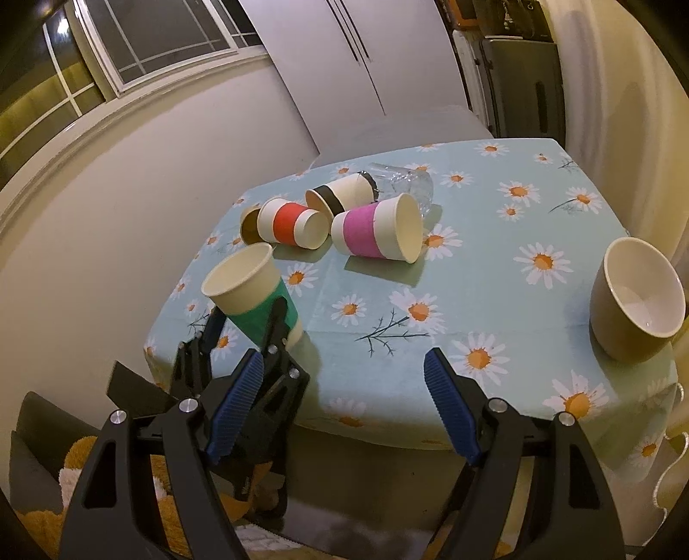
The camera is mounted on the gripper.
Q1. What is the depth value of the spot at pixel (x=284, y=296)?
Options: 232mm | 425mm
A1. 232mm

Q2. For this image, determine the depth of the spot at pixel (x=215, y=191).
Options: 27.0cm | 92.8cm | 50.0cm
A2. 92.8cm

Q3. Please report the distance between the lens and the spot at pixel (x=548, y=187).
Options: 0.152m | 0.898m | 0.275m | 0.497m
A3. 0.275m

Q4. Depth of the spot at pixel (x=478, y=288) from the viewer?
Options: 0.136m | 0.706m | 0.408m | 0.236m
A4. 0.236m

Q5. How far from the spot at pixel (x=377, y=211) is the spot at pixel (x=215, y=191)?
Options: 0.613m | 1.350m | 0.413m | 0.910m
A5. 0.910m

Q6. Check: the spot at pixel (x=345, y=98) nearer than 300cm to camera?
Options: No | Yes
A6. Yes

